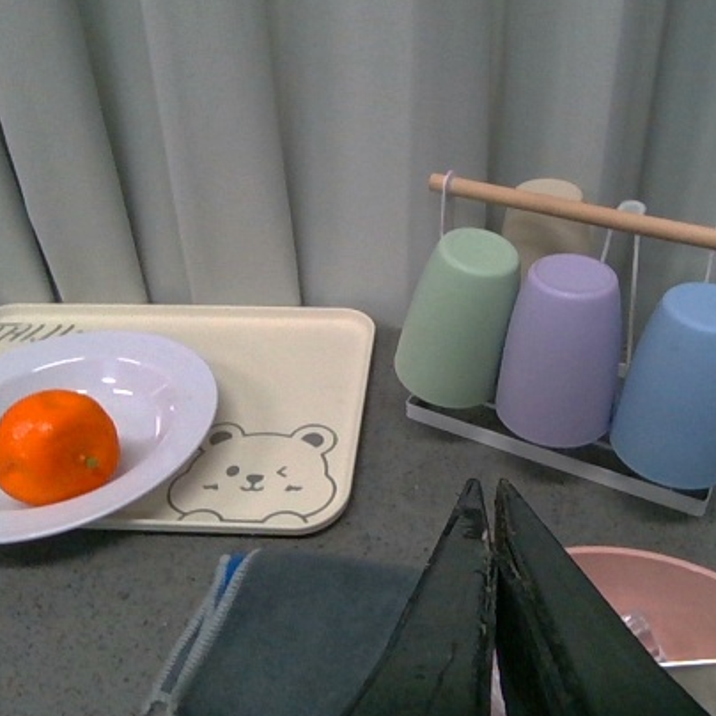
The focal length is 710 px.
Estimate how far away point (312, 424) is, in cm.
55.2
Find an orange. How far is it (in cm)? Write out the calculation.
Position in the image: (54, 451)
Edges: (35, 393), (69, 497)
Apparent size = √((69 - 35)² + (497 - 393)²) = 109 px
Physical size ≈ 7.3 cm
Distance = focal length × physical size / apparent size = 710 × 7.3 / 109 = 47.6 cm
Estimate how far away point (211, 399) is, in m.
0.53
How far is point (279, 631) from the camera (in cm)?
38.4
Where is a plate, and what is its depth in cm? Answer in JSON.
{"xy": [156, 389], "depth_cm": 57.1}
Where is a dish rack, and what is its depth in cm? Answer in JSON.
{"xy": [594, 463], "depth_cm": 49.4}
